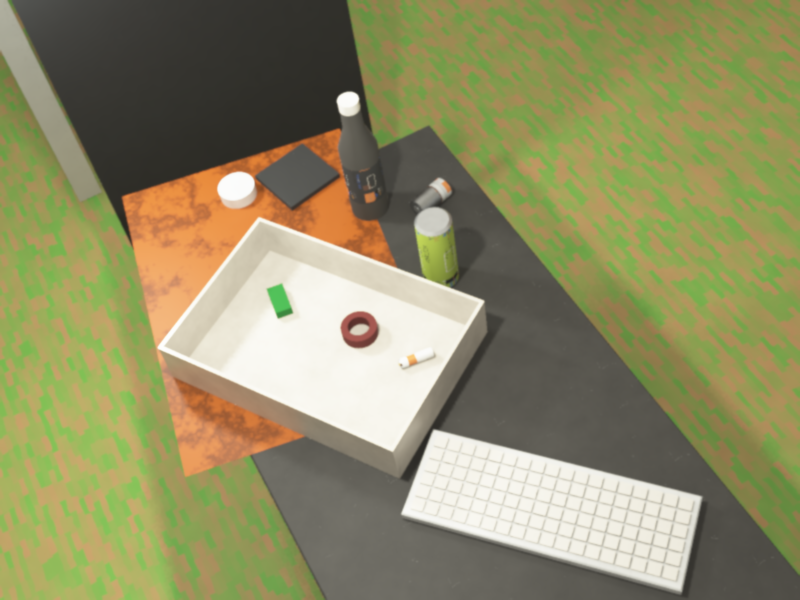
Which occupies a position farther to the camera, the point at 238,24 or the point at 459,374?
the point at 238,24

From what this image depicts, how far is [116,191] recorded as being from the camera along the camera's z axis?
2.062 meters

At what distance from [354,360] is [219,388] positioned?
0.638 feet

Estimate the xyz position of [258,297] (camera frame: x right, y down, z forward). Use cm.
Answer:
(-21.4, -0.4, 169.3)

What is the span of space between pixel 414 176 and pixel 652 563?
74.0 cm

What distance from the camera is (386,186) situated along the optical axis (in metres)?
1.800

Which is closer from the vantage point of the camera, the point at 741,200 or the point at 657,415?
the point at 657,415

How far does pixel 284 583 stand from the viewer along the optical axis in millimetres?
2131

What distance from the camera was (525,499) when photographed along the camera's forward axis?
1430 mm

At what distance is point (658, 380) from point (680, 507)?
0.921 meters

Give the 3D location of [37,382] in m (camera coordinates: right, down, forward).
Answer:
(-0.802, 0.182, 2.480)

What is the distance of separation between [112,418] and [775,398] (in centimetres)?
137.6

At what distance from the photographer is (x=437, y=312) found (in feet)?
5.347

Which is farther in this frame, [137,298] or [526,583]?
[137,298]

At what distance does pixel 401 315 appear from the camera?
164.1 cm

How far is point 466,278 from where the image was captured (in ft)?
5.484

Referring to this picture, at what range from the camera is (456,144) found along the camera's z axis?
2.759 metres
